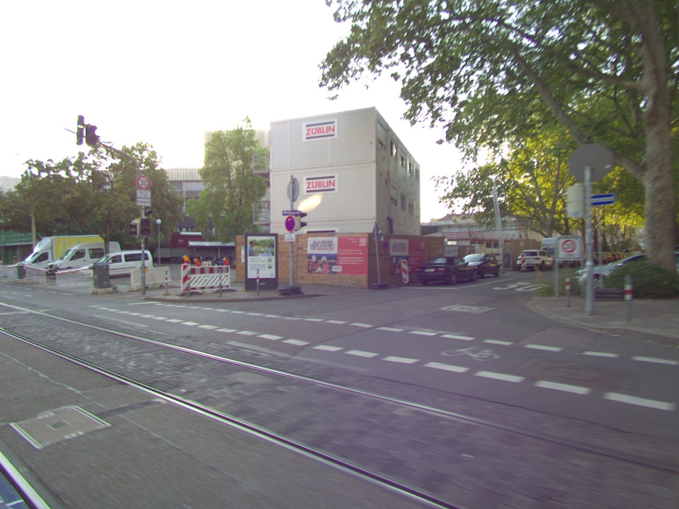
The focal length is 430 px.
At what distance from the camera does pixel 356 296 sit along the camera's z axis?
1569 cm

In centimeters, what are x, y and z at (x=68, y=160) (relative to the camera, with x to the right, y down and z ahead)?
(-1982, -670, 3025)

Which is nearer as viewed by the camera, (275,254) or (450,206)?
(275,254)

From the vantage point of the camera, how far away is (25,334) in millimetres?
8261

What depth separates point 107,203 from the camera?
32044mm

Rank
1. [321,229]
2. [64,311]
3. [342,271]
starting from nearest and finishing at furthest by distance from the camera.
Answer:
[64,311], [342,271], [321,229]

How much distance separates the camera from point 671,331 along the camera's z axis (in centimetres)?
760

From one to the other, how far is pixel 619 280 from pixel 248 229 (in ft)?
116

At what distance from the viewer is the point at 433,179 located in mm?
51980

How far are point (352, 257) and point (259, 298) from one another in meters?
6.16

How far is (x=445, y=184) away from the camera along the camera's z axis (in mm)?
52323

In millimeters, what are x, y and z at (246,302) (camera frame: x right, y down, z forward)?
(-3209, 1594, 14515)

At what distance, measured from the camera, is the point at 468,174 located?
53378 mm

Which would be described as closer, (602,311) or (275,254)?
(602,311)

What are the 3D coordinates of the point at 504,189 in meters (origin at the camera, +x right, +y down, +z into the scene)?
(18.05, -6.98, 47.86)

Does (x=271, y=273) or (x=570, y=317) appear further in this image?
(x=271, y=273)

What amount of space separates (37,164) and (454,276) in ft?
91.9

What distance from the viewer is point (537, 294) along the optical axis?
52.0 ft

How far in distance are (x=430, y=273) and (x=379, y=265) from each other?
8.91 ft

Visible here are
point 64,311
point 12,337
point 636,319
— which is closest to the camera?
point 12,337

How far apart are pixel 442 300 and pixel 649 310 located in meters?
5.20

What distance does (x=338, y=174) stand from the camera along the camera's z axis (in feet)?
73.2

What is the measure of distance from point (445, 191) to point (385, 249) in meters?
33.4
